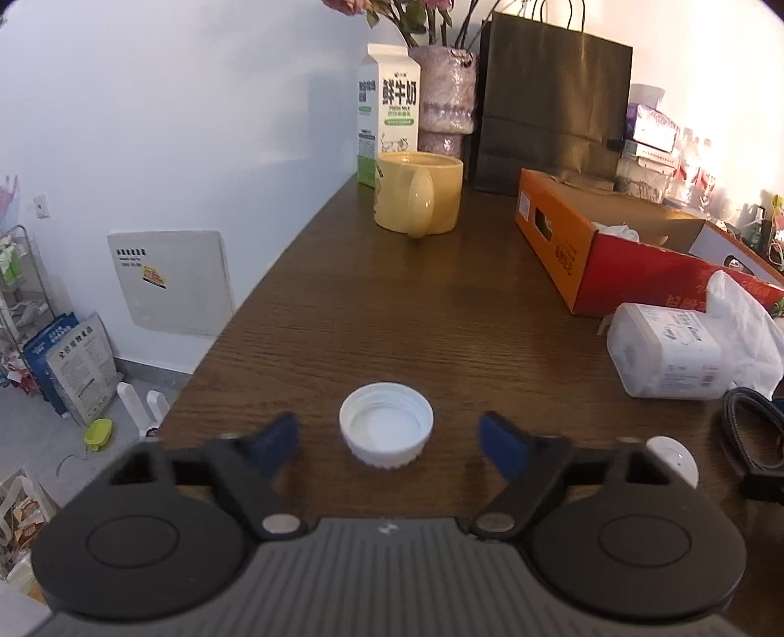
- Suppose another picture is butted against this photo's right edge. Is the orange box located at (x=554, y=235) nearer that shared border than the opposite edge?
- yes
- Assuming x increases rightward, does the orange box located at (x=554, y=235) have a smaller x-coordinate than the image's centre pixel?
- no
